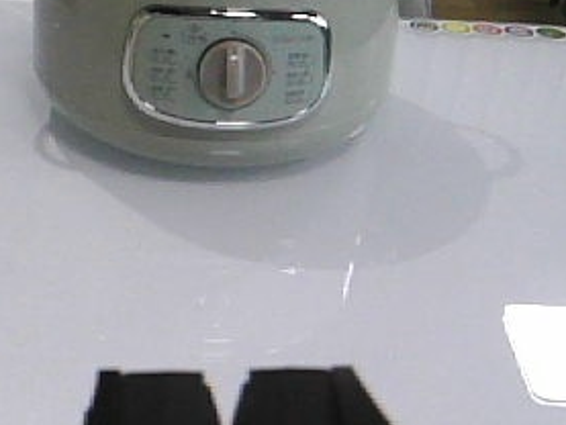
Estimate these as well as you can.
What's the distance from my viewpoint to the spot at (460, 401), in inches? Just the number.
19.2
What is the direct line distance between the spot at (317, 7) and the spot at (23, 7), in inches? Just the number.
14.3
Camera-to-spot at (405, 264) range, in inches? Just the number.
22.8
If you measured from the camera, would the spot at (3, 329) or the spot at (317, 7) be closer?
spot at (3, 329)
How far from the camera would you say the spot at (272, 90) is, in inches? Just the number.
22.9
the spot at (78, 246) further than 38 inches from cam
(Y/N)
N
